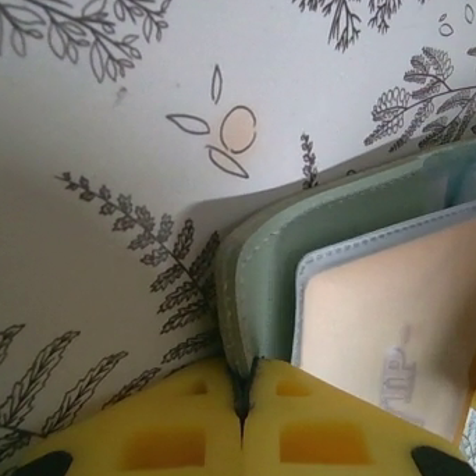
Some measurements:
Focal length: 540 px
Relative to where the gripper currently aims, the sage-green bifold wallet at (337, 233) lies 0.7 in right and 0.8 in up.
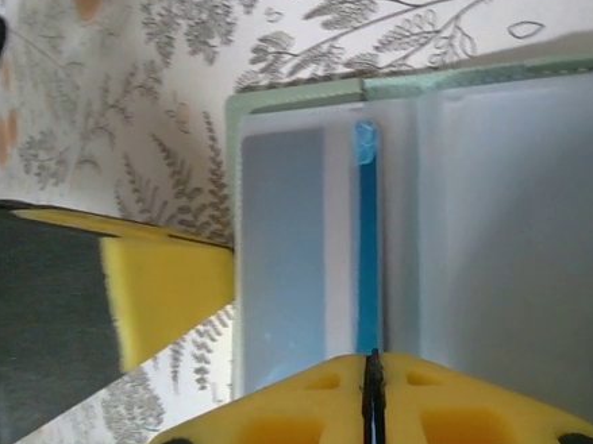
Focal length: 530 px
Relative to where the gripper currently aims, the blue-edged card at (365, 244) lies 0.0 in left and 0.3 in up.
